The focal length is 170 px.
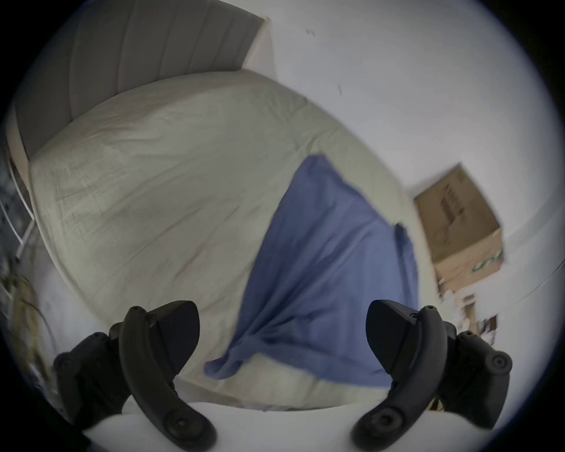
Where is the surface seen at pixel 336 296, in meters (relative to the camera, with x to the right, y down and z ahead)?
(0.089, 0.115, 0.254)

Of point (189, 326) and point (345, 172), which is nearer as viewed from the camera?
point (189, 326)

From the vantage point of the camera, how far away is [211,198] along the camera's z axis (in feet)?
0.756

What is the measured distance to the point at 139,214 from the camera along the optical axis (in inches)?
6.51

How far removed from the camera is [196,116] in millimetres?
299

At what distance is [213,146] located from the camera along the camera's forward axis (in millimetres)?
280

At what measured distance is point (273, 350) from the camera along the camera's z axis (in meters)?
0.170

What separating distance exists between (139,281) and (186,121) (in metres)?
0.324

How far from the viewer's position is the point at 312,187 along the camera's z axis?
13.91 inches

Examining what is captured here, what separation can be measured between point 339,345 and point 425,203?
121.4cm

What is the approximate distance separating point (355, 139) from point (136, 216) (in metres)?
1.030

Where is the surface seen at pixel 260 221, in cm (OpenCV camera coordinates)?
(-3.4, -0.9, 25.5)

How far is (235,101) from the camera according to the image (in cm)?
40.6

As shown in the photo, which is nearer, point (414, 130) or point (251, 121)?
point (251, 121)

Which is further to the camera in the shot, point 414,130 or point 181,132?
point 414,130

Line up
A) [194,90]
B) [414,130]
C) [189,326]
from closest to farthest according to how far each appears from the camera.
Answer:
[189,326], [194,90], [414,130]

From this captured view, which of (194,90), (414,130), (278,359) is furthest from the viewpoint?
(414,130)

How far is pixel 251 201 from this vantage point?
26.3cm

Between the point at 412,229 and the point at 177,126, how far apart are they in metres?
0.966

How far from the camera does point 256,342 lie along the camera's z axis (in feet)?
0.550

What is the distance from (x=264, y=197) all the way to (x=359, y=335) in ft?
0.982

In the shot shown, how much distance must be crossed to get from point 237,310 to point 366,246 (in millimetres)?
310

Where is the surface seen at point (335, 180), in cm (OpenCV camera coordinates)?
(13.6, -11.9, 41.0)
